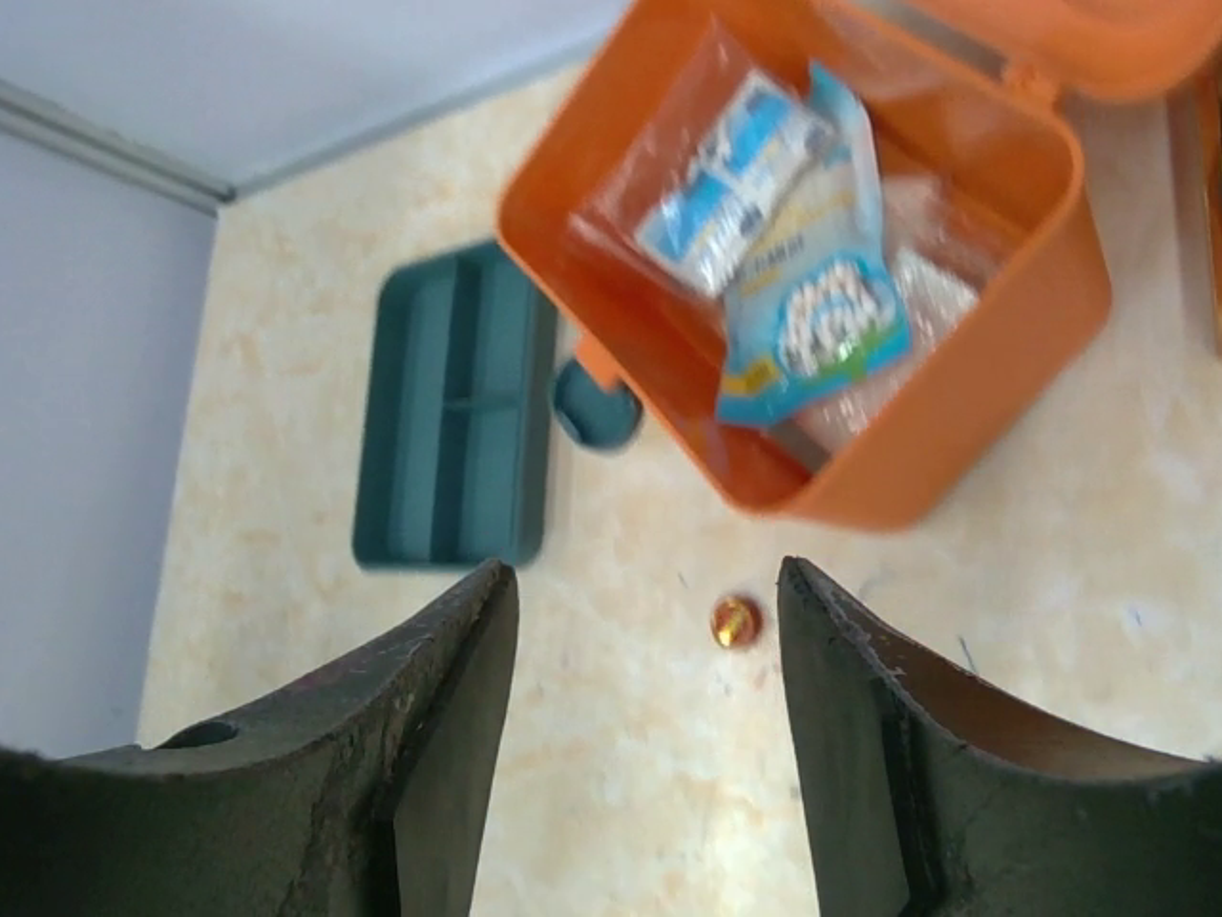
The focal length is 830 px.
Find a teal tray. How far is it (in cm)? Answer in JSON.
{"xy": [457, 409], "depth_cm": 54.2}
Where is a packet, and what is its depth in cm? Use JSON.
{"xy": [766, 138], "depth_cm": 39.3}
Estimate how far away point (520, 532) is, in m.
0.482
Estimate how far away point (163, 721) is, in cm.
71.9
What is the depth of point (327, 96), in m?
0.667
